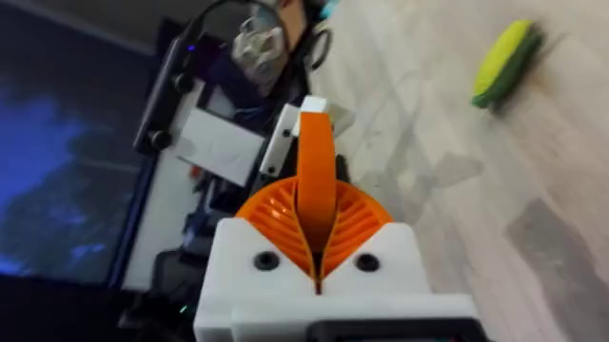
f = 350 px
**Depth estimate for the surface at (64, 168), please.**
2.2 metres.

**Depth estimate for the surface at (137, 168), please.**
2.3 metres.

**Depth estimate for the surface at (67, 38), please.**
2.4 metres.

